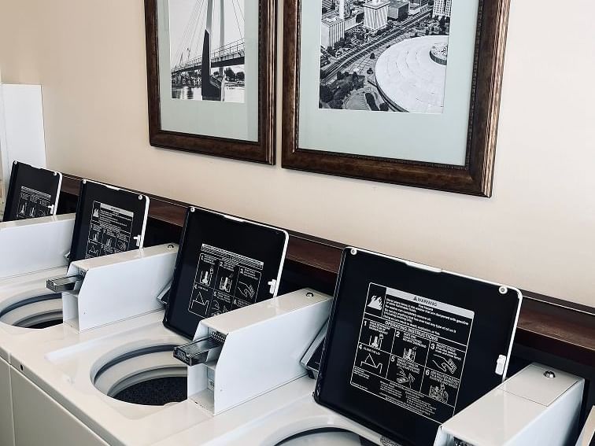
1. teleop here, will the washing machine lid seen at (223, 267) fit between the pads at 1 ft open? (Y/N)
N.
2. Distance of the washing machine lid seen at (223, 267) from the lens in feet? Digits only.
10.8
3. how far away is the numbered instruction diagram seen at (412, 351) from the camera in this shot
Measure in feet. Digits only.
8.9
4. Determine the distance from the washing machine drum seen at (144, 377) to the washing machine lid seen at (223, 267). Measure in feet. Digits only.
1.5
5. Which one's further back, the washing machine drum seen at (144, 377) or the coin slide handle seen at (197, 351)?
washing machine drum
